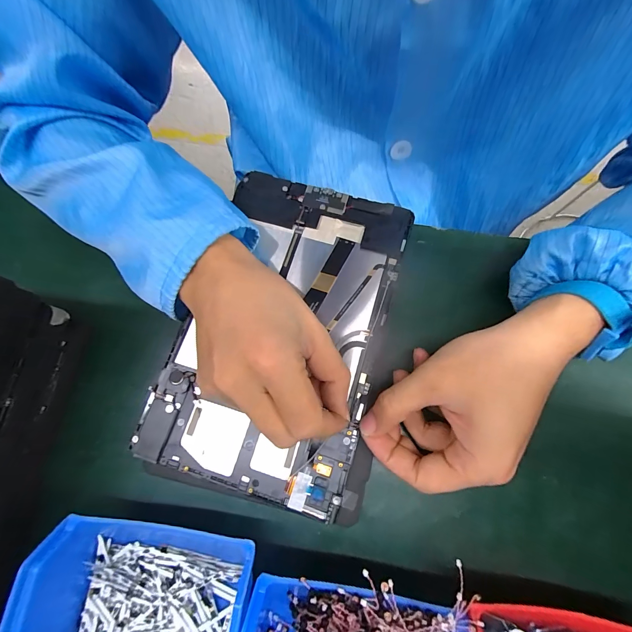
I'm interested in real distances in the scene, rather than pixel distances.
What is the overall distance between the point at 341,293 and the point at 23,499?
0.893 feet

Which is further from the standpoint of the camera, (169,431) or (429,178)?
(429,178)

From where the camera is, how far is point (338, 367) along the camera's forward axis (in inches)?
8.22

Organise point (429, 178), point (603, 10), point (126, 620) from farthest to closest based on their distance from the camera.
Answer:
point (429, 178) → point (126, 620) → point (603, 10)

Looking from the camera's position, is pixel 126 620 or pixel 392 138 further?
pixel 392 138

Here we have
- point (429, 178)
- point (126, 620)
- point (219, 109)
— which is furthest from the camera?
point (219, 109)

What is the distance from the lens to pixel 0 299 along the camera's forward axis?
18.7 centimetres

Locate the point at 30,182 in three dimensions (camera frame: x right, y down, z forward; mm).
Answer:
(-213, -99, 238)

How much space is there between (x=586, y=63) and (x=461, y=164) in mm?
110

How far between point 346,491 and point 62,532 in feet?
0.581

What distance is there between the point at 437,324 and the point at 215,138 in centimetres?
124.4

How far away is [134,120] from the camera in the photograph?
10.74 inches

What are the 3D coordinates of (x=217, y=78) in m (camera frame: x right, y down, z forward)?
(-0.069, -0.167, 0.225)

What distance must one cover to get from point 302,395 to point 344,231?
0.497 ft

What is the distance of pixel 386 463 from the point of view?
20.8 centimetres

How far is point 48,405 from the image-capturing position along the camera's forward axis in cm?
23.7

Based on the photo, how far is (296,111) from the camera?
264 mm

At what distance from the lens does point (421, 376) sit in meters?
0.196

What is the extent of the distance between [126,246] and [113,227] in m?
0.020

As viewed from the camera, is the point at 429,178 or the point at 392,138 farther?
the point at 429,178

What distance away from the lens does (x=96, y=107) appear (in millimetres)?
244

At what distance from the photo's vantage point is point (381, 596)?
0.598ft

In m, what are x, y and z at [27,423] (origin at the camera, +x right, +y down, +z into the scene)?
(-0.200, 0.075, 0.222)
